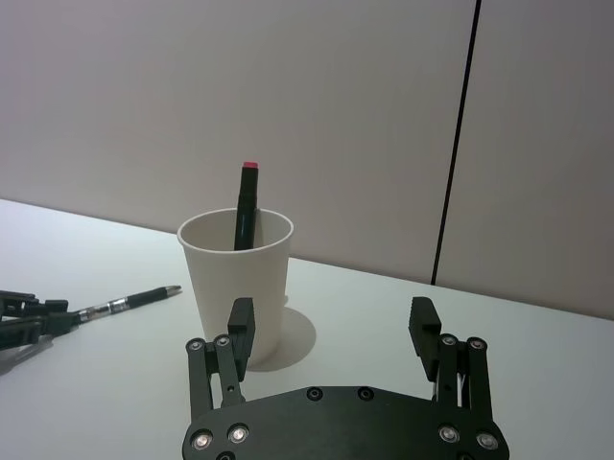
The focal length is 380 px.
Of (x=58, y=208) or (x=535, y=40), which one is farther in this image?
(x=58, y=208)

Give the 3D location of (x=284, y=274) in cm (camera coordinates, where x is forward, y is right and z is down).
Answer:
(29.4, -1.9, 3.5)

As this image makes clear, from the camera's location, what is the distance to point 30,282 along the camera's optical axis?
424 millimetres

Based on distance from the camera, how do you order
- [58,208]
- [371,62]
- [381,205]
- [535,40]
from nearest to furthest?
[535,40] < [371,62] < [381,205] < [58,208]

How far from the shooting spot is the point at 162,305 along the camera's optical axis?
38.9 cm

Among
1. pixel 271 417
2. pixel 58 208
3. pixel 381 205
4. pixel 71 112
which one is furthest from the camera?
pixel 58 208

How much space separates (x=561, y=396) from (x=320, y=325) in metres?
0.201

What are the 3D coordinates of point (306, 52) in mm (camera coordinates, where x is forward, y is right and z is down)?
(391, -2, -186)

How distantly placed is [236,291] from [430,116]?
25.5 centimetres

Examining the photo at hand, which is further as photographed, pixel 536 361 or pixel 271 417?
pixel 536 361

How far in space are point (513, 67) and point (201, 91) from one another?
0.334m

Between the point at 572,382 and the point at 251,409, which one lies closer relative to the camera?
the point at 251,409

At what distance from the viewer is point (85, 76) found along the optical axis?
508mm

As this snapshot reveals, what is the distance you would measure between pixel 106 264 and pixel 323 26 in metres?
0.374

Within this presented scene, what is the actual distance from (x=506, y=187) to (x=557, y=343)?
0.153 metres

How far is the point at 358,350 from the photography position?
1.081 ft

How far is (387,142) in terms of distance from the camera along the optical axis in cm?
39.6

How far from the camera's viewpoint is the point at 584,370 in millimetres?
312

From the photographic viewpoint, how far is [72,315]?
347mm

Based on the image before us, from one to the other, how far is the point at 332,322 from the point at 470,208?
0.185 m

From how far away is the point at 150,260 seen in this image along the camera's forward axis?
1.566 feet

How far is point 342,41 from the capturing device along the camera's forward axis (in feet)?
1.229

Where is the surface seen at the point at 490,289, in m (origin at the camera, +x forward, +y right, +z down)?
(0.416, 0.202, 0.067)
